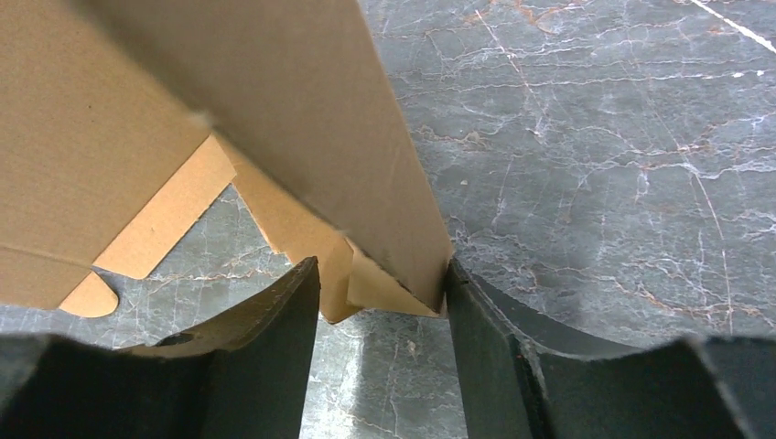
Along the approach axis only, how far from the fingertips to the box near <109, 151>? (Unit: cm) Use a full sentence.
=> The remaining forward travel before the fingers are even with the box near <109, 151> is 5.4 centimetres.
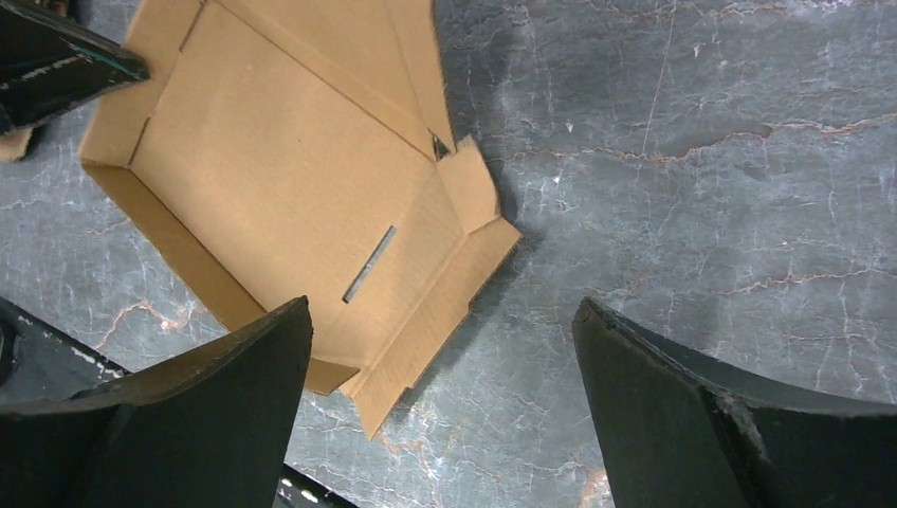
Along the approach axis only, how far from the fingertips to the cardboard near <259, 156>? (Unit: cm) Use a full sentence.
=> The remaining forward travel before the fingers are even with the cardboard near <259, 156> is 13.4 centimetres.
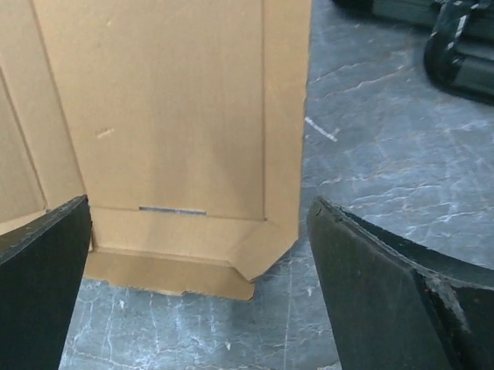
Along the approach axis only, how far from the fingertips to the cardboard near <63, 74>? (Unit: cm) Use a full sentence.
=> The remaining forward travel before the fingers are even with the cardboard near <63, 74> is 10.5 centimetres.
